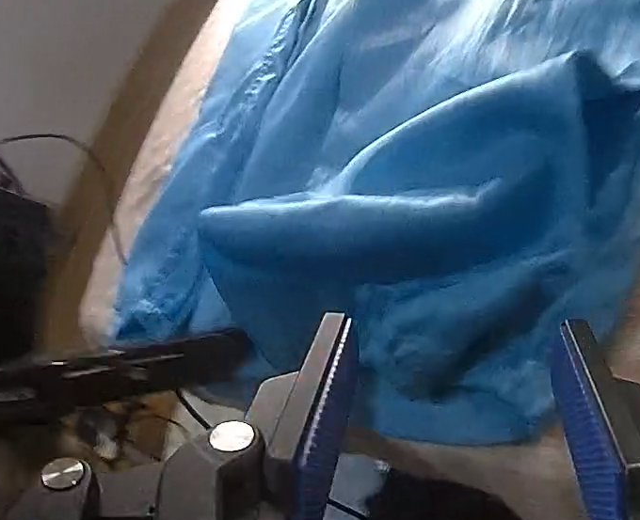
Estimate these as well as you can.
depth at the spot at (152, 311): 0.43 metres.
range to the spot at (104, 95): 2.60 metres.
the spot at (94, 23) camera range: 2.46 metres.
